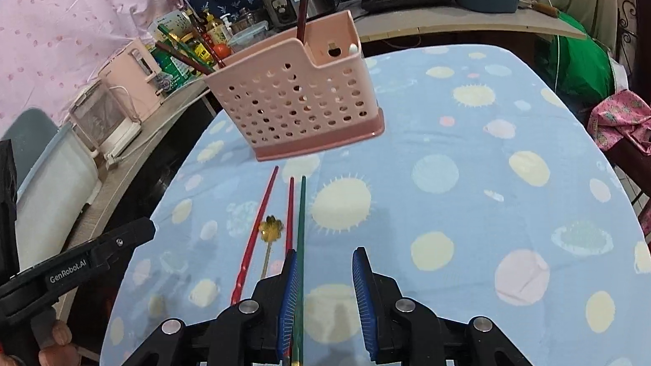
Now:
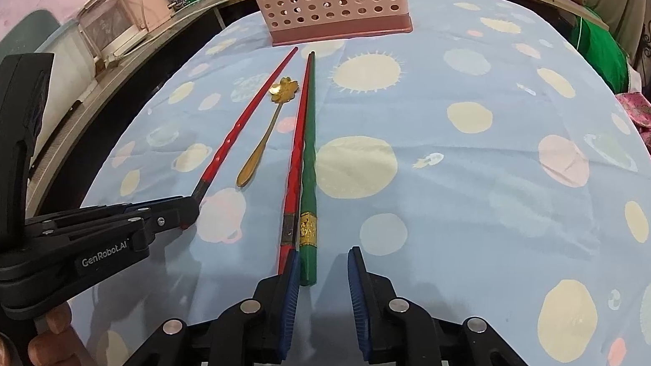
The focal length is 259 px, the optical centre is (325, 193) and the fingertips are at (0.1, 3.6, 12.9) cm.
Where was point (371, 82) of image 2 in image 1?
[345, 218]
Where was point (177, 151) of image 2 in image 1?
[190, 283]
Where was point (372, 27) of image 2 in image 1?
[344, 136]
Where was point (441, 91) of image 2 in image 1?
[408, 222]
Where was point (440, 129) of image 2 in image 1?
[404, 269]
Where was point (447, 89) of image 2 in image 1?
[413, 219]
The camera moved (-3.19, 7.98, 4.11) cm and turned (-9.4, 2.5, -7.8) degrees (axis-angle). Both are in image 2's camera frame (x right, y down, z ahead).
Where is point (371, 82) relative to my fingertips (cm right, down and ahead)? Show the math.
In image 1: (345, 218)
Lens distortion: too large to triangulate
Depth ≈ 20.3 cm
Right of the camera ≈ 3.9 cm
Down from the camera ≈ -9.5 cm
Offset = (right, down, depth) - fingertips = (3.9, -9.5, 20.3) - (0.1, 3.6, 12.9) = (3.8, -13.1, 7.4) cm
Would the fingertips close on that exact spot? no
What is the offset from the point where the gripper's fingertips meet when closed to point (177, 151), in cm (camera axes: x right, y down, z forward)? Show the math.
In image 1: (190, 283)
Lens distortion: too large to triangulate
Depth ≈ 22.0 cm
Right of the camera ≈ -14.4 cm
Down from the camera ≈ -4.1 cm
Offset = (right, down, depth) - fingertips = (-14.4, -4.1, 22.0) - (0.1, 3.6, 12.9) = (-14.5, -7.7, 9.1) cm
Would the fingertips close on that exact spot? no
